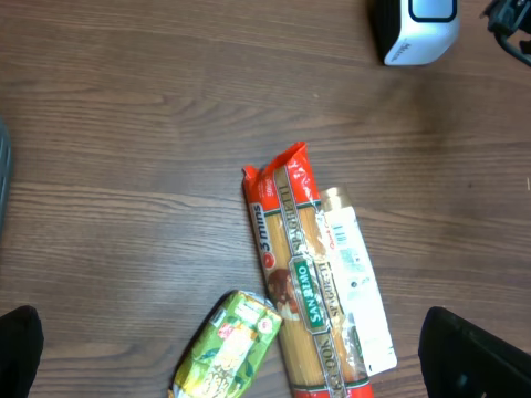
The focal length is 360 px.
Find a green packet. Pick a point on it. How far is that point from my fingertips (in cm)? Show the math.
Where the fingertips would meet: pixel (220, 327), depth: about 9.5 cm
Green packet: pixel (217, 370), depth: about 34.9 cm
Forward = object depth - fingertip depth = 34.9 - 9.5 = 25.4 cm
Right of the fingertips: about -0.6 cm
Down from the fingertips: about 13.3 cm
Distance = sqrt(forward^2 + right^2 + down^2) = sqrt(25.4^2 + (-0.6)^2 + 13.3^2) = 28.7 cm
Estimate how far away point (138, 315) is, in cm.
37.8
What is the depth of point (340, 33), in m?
0.510
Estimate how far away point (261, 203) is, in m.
0.397
